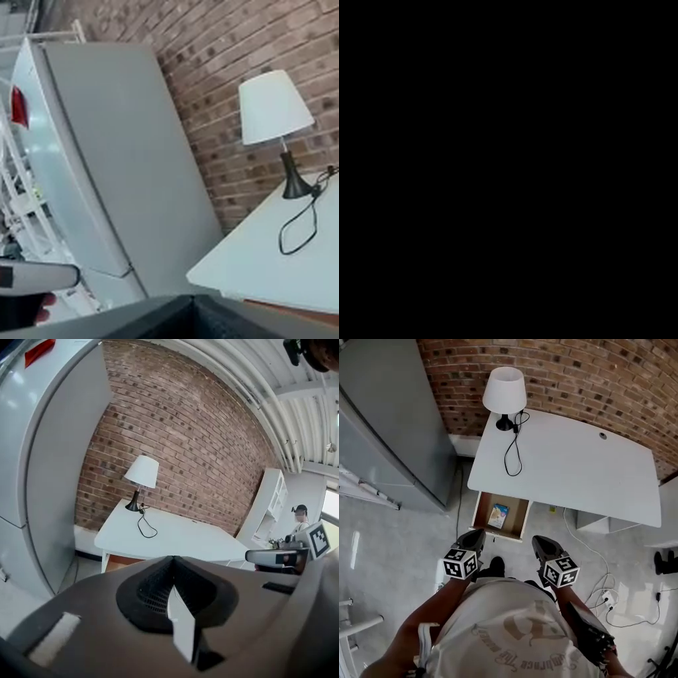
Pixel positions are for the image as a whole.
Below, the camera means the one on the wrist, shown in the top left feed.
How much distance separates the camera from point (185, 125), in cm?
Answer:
117.7
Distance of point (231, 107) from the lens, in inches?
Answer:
37.9
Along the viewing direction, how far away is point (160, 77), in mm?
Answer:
1070
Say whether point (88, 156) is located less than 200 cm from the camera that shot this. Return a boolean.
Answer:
true
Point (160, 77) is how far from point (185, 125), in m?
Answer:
0.259
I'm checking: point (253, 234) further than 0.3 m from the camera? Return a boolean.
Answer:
true
